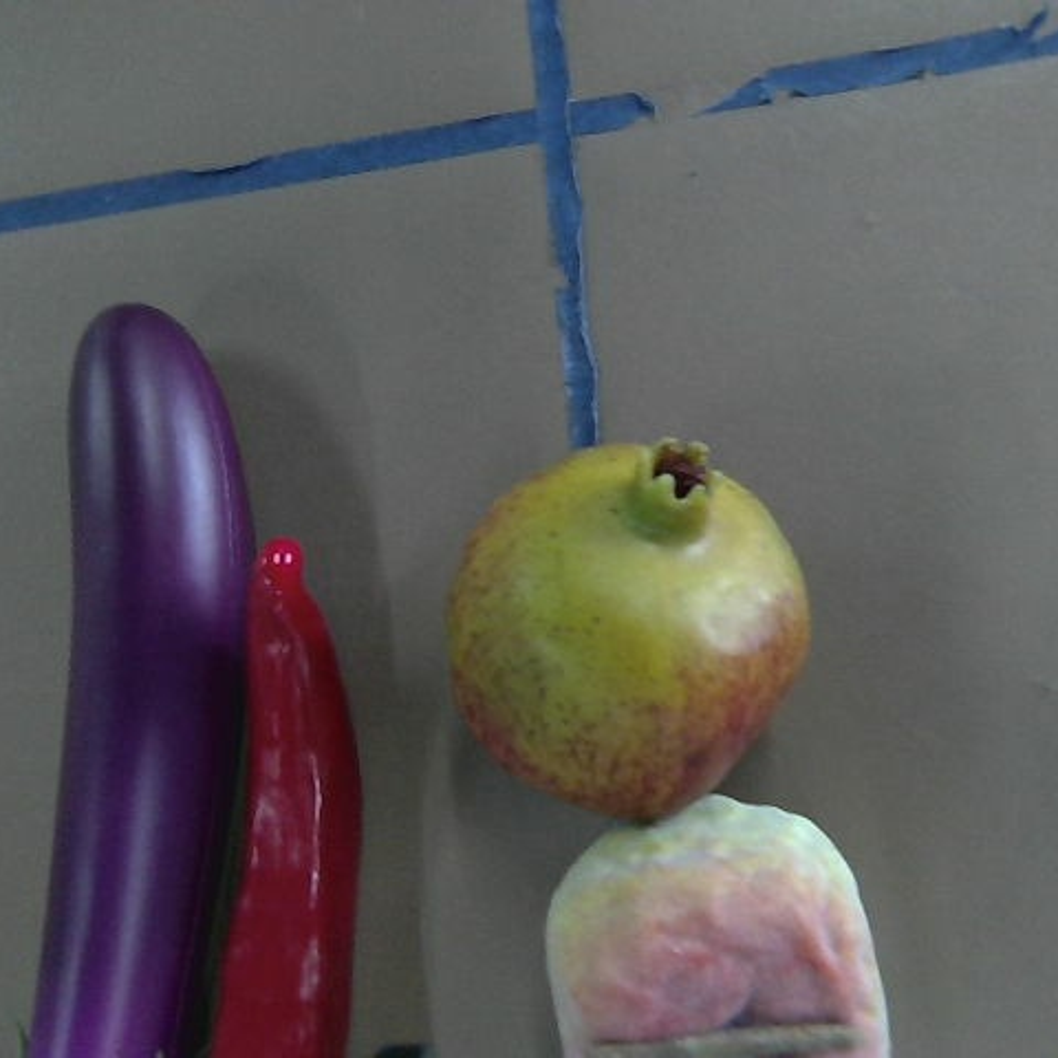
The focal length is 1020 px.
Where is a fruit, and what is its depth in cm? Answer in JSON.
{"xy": [631, 607], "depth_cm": 19.2}
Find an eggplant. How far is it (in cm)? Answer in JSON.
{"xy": [159, 508], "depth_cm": 24.8}
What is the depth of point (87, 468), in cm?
25.3
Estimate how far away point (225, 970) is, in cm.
24.8
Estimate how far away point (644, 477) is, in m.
0.194
